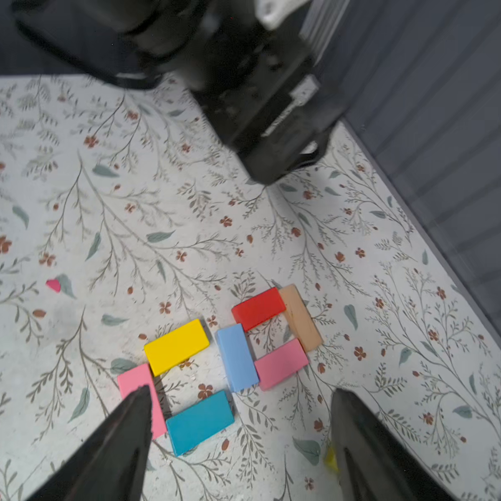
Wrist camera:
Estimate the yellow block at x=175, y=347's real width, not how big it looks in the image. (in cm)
2.9 cm.

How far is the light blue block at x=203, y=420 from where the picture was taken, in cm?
26.6 cm.

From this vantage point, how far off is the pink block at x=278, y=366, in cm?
30.8 cm.

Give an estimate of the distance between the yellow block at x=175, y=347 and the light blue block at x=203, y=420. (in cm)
6.9 cm.

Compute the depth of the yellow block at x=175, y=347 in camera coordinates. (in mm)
287 mm.

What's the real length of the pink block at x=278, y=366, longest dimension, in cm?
6.0 cm.

